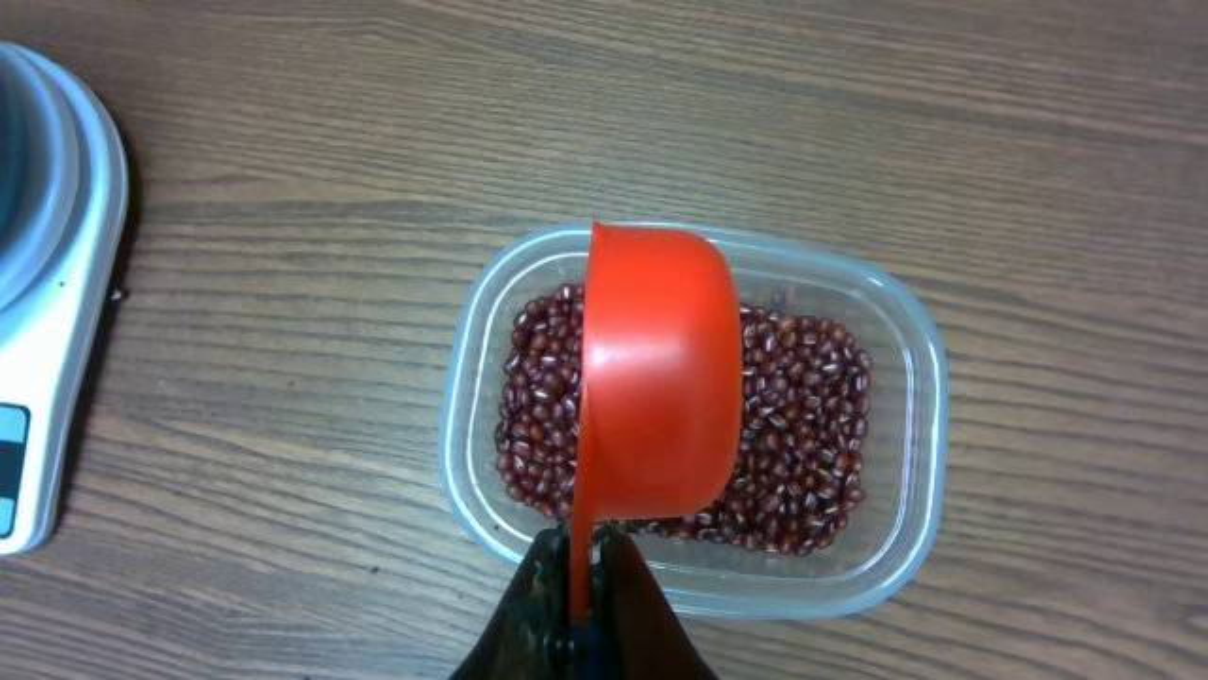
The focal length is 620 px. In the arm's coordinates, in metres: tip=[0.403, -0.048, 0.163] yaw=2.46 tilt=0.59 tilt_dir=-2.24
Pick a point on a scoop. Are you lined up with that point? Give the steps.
Scoop: at (661, 403)
Spot straight below the gripper: (605, 482)
Offset right in the image: about 0.010 m
Offset up in the image: about 0.025 m
Image right, in the arm's axes = (cos(yaw), sin(yaw)) = (cos(2.46), sin(2.46)) = (-0.777, 0.630)
Image up, in the arm's axes = (-sin(yaw), cos(yaw)) = (-0.630, -0.777)
Move = offset right * image right + offset up * image up = 0.010 * (-0.777, 0.630) + 0.025 * (-0.630, -0.777) = (-0.024, -0.013) m
Target = tip + move = (0.403, -0.048) + (-0.024, -0.013) = (0.379, -0.061) m
Distance to move = sqrt((-0.024)^2 + (-0.013)^2) = 0.027 m
Lined up (within 0.02 m)? 0.027 >= 0.02, so no
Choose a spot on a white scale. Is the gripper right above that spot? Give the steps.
White scale: at (65, 186)
Spot straight below the gripper: (605, 482)
Offset right in the image: about -0.228 m
Offset up in the image: about 0.122 m
Image right, in the arm's axes = (cos(yaw), sin(yaw)) = (cos(2.46), sin(2.46)) = (-0.777, 0.630)
Image up, in the arm's axes = (-sin(yaw), cos(yaw)) = (-0.630, -0.777)
Move = offset right * image right + offset up * image up = -0.228 * (-0.777, 0.630) + 0.122 * (-0.630, -0.777) = (0.100, -0.238) m
Target = tip + move = (0.403, -0.048) + (0.100, -0.238) = (0.503, -0.286) m
Distance to move = sqrt(0.100^2 + (-0.238)^2) = 0.258 m
Lined up (within 0.02 m)? 0.258 >= 0.02, so no
